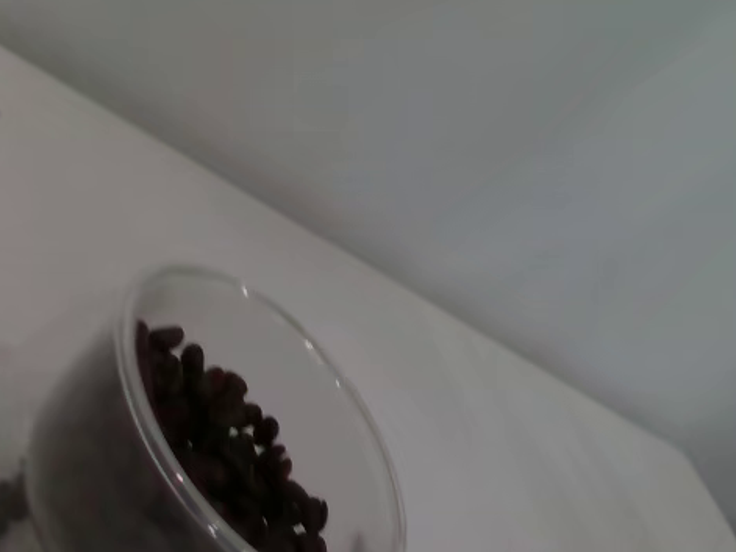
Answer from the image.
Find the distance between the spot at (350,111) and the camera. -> 49.0 cm
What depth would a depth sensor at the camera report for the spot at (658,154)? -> 59.8 cm
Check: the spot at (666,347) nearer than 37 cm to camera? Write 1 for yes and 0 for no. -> 0
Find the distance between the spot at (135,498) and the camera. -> 18.4 cm
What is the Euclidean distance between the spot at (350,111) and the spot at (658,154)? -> 21.4 cm
